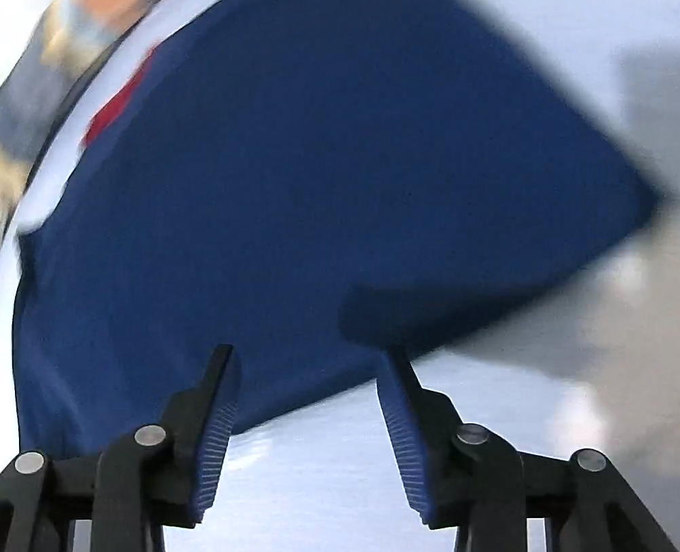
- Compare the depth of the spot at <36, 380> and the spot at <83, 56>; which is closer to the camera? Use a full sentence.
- Of the spot at <83, 56> and the spot at <36, 380>, the one nearer the lens is the spot at <36, 380>.
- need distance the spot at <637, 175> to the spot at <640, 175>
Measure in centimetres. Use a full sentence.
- The estimated distance from the spot at <640, 175> to the spot at <637, 175> is 0.2 centimetres.
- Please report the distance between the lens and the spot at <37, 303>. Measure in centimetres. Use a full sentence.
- The camera sees the spot at <37, 303> at a depth of 35.1 centimetres.
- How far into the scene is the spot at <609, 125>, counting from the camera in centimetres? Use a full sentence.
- The distance between the lens and the spot at <609, 125> is 12.3 centimetres.
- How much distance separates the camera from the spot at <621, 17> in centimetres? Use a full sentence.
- In this image, the depth of the spot at <621, 17> is roughly 12.2 centimetres.
